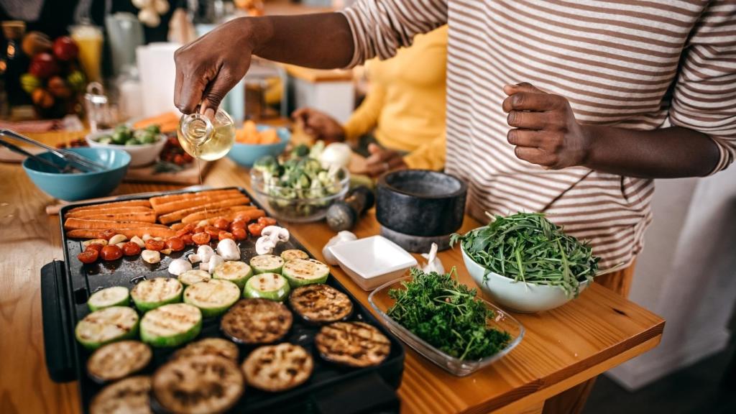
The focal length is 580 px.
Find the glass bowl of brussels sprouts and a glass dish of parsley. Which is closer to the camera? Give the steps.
Glass bowl of brussels sprouts: at (297, 187), depth ≈ 100.1 cm
Glass dish of parsley: at (446, 320), depth ≈ 67.2 cm
Depths: 67.2 < 100.1
Closer to the camera: glass dish of parsley
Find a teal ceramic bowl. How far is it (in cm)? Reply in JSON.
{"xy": [80, 179], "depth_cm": 96.6}
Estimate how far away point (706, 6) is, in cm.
76.0
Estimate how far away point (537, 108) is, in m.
0.703
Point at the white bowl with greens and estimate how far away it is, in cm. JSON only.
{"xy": [526, 263], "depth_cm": 73.0}
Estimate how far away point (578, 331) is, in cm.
74.5
